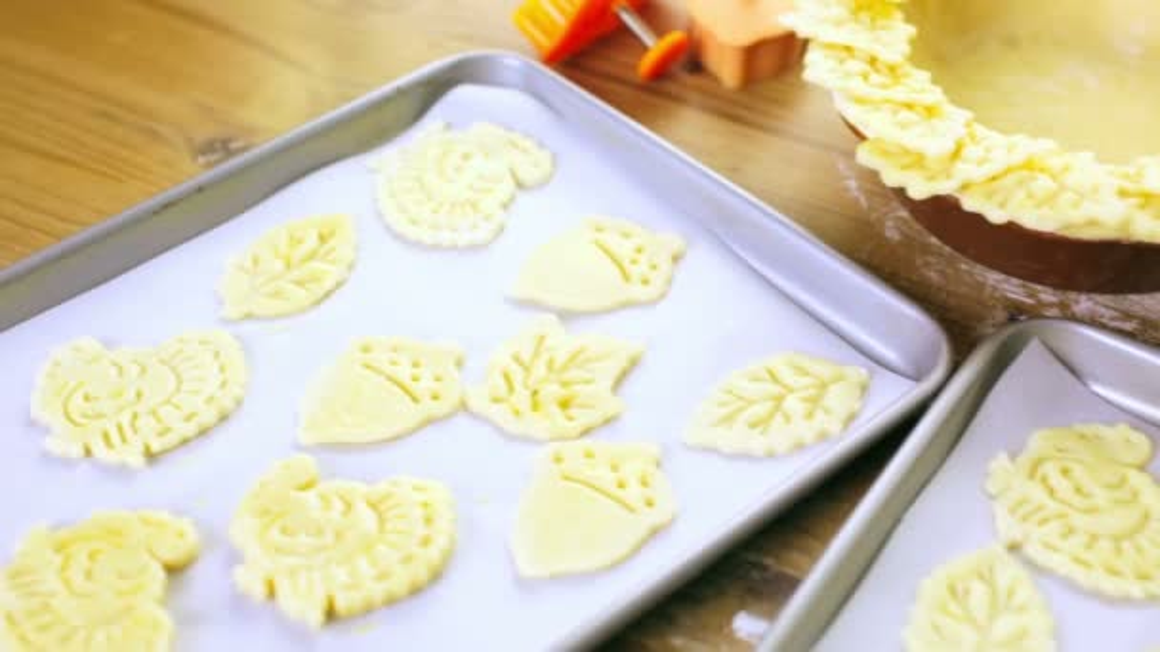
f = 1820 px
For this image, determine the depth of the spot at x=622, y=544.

51.7 centimetres

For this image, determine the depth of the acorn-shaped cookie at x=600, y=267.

59.9 centimetres

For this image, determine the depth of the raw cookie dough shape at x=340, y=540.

52.3 centimetres

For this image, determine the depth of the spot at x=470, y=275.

60.7 centimetres

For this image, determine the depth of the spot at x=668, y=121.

66.7 centimetres

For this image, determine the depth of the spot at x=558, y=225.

62.0 centimetres

